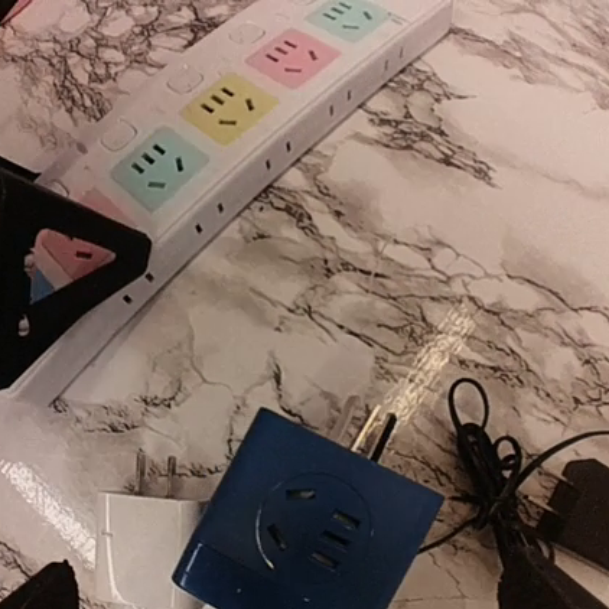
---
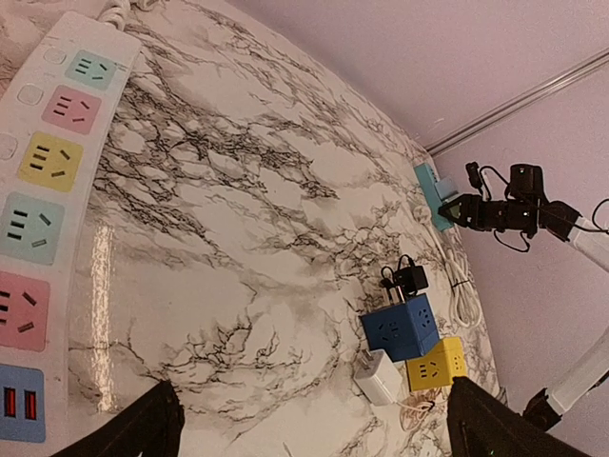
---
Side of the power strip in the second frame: left.
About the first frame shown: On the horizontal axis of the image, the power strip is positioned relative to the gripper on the left.
